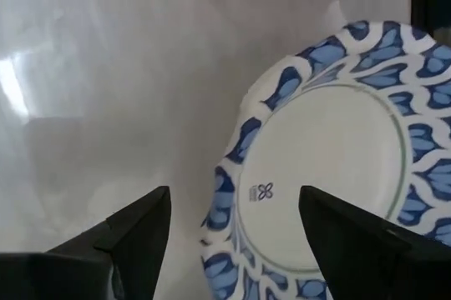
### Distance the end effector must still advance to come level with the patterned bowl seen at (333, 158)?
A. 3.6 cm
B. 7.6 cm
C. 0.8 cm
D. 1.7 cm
B. 7.6 cm

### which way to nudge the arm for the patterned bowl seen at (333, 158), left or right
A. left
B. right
B. right

